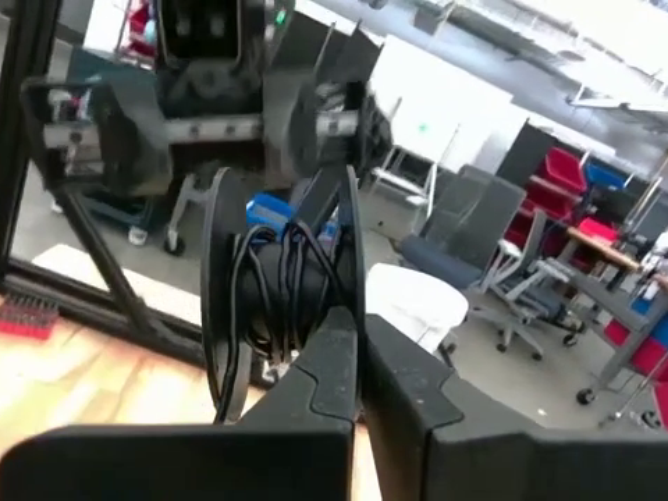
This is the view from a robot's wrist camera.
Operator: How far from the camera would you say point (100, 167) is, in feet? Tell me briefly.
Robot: 0.8 ft.
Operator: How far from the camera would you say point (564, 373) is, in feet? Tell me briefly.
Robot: 11.2 ft.
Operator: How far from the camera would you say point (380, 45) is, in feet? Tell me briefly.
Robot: 13.9 ft.
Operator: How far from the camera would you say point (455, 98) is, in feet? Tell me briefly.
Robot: 14.7 ft.
